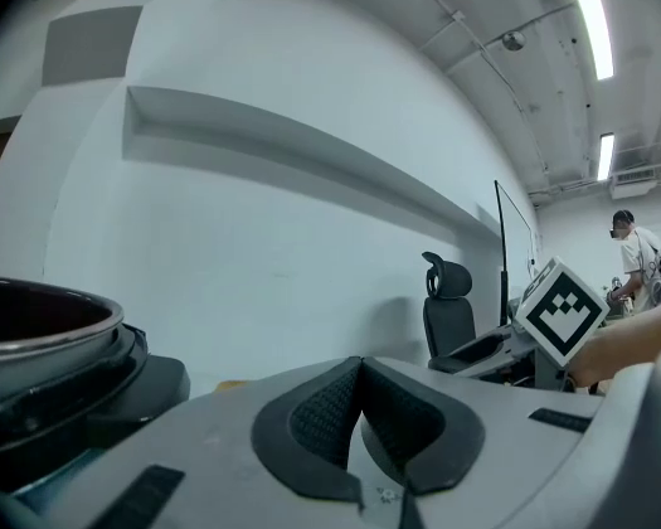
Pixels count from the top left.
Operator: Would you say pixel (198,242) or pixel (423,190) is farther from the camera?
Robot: Pixel (423,190)
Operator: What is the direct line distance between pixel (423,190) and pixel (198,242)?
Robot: 882 millimeters
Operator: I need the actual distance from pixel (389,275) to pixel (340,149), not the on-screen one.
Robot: 531 millimeters
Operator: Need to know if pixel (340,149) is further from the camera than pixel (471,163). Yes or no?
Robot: No
